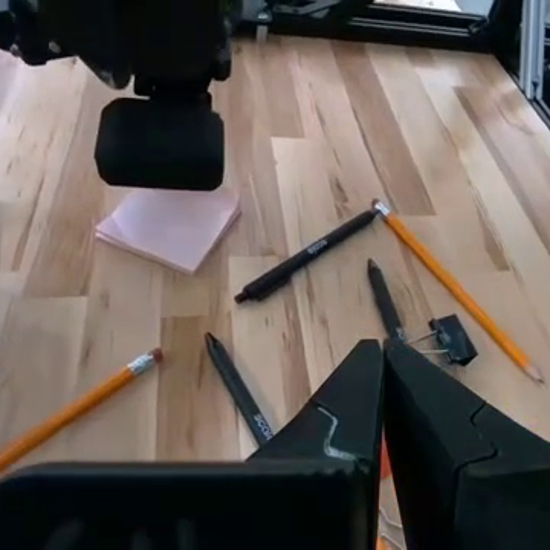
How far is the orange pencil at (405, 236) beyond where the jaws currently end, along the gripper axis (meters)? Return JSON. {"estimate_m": 0.285}
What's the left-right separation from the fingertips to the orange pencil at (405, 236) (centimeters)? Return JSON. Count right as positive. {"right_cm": 3.6}
